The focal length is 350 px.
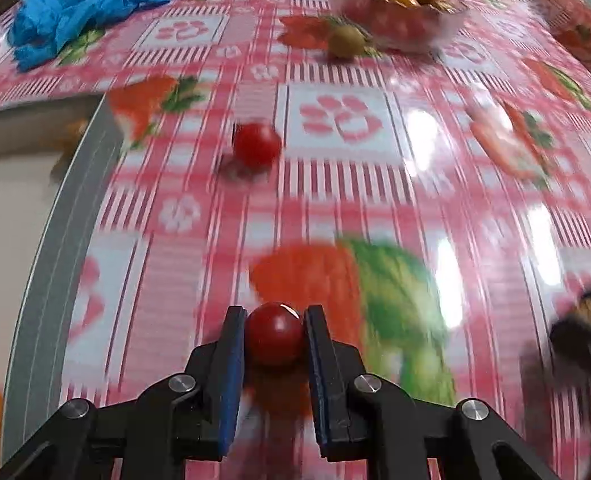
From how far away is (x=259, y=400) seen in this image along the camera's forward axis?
4.57 inches

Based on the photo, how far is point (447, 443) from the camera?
66mm

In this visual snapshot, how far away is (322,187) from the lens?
0.551 feet

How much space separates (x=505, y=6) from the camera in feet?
1.274

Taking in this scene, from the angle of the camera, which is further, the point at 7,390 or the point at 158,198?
the point at 158,198

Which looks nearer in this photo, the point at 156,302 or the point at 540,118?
the point at 156,302

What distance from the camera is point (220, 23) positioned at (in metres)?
0.264

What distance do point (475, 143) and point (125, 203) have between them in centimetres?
20.5

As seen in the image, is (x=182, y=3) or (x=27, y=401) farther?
(x=182, y=3)

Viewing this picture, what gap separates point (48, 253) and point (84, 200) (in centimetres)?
3.8

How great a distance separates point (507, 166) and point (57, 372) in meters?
0.258

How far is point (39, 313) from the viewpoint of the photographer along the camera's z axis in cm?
10.0

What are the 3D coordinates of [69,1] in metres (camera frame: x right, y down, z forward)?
(-0.247, -0.263, 0.260)

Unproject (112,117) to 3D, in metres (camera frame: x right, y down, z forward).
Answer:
(-0.097, -0.065, 0.161)

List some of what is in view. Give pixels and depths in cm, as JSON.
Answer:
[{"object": "shallow white tray", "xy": [45, 247], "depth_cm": 10.6}, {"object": "red cherry tomato", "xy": [274, 334], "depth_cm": 11.0}]

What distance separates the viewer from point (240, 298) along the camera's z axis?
136 millimetres

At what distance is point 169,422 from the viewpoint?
63mm

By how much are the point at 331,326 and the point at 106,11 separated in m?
0.357
